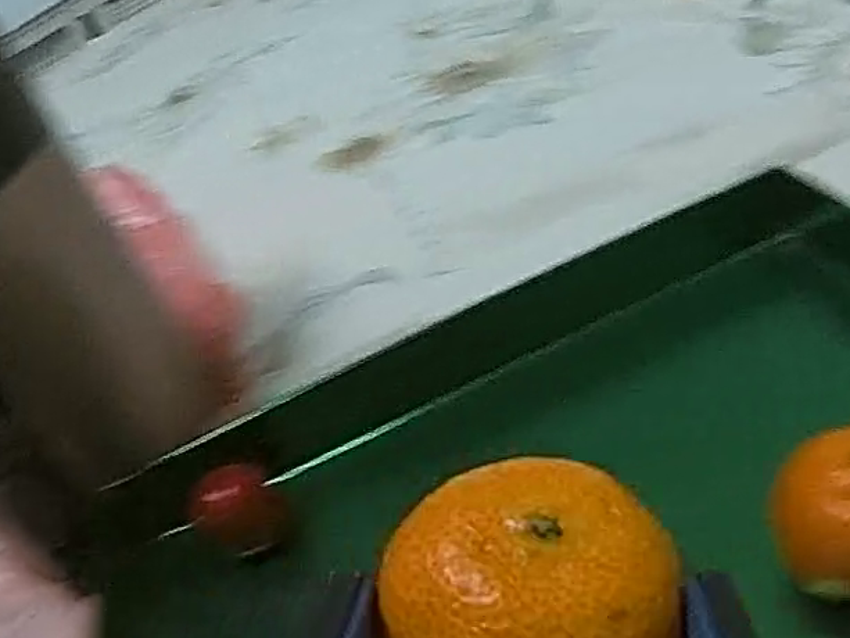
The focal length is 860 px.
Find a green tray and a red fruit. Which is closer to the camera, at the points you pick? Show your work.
Green tray: at (678, 357), depth: about 30.2 cm
Red fruit: at (232, 501), depth: about 27.4 cm
Comparison: 27.4 < 30.2
Closer to the camera: red fruit
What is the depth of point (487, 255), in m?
0.38
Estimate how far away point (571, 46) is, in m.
0.55
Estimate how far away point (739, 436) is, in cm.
26.4
